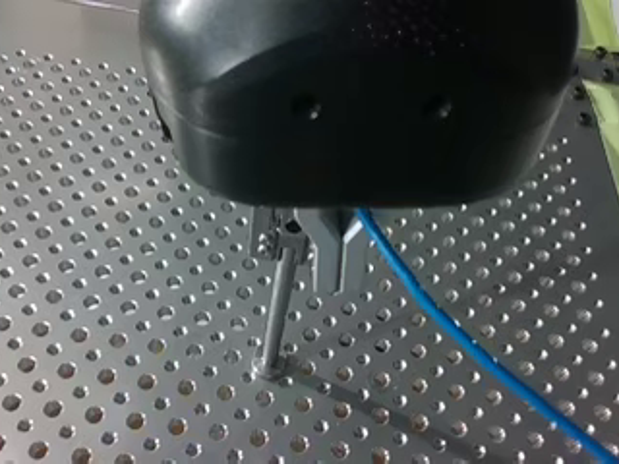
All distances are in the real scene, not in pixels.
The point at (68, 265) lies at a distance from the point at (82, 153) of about 3.3in.
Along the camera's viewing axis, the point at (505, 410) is 12.2in out.
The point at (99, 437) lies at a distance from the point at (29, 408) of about 1.5in.
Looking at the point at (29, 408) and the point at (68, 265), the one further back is the point at (68, 265).
